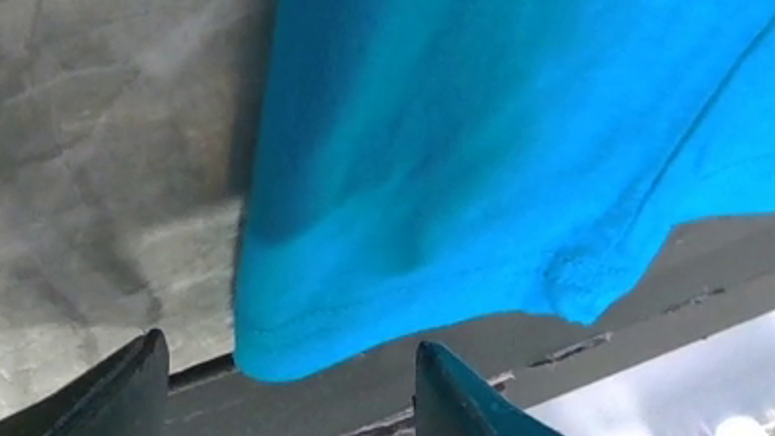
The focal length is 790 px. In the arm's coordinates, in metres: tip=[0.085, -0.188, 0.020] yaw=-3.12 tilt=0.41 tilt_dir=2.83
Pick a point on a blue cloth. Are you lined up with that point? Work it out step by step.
Blue cloth: pixel (594, 13)
Spot straight below the gripper: (273, 317)
Error right in the picture ~ 0.054 m
Error up in the picture ~ 0.055 m
Picture right, in the arm's axes = (cos(yaw), sin(yaw)) = (cos(-3.12), sin(-3.12)) = (-1.000, -0.022)
Picture up, in the arm's axes = (-sin(yaw), cos(yaw)) = (0.022, -1.000)
Move = error right * picture right + error up * picture up = 0.054 * (-1.000, -0.022) + 0.055 * (0.022, -1.000) = (-0.053, -0.056) m
New position = tip + move = (0.085, -0.188) + (-0.053, -0.056) = (0.032, -0.244) m
Length of the move = sqrt((-0.053)**2 + (-0.056)**2) = 0.077 m
Lined up (within 0.02 m)? 0.077 >= 0.02, so no
